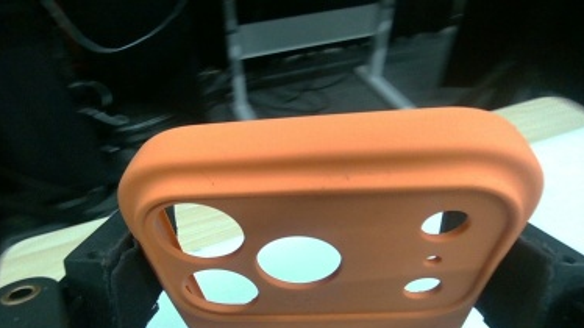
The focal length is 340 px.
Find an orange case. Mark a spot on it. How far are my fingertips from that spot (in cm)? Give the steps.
Where the fingertips would meet: at (308, 206), depth: about 11.2 cm
Orange case: at (341, 178), depth: about 5.1 cm
Forward = object depth - fingertip depth = 5.1 - 11.2 = -6.1 cm
Right of the fingertips: about -0.1 cm
Down from the fingertips: about -0.8 cm
Straight-line distance = sqrt(forward^2 + right^2 + down^2) = sqrt((-6.1)^2 + (-0.1)^2 + (-0.8)^2) = 6.2 cm
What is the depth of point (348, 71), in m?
2.001
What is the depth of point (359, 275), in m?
0.068
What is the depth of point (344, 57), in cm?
211.9
